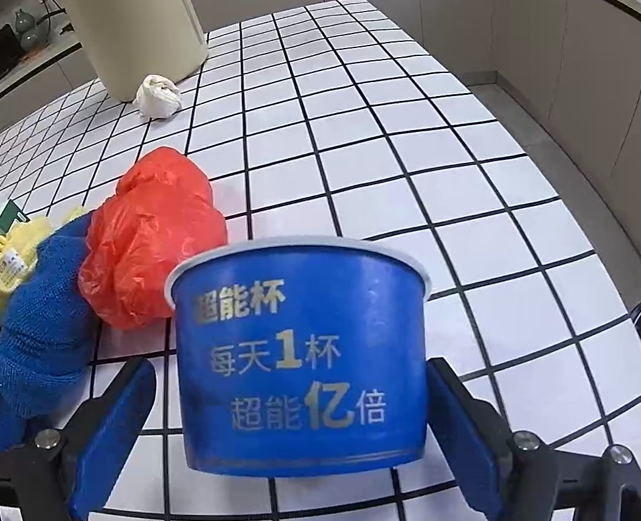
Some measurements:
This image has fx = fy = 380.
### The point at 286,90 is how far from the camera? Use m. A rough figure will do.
It's about 0.29 metres away.

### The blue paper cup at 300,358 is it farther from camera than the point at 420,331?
no

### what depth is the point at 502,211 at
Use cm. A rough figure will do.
About 18 centimetres from the camera.

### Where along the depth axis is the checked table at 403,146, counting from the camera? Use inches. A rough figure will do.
Its depth is about 9 inches.

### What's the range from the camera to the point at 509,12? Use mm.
Around 1295 millimetres.

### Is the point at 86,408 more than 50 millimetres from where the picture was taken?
yes

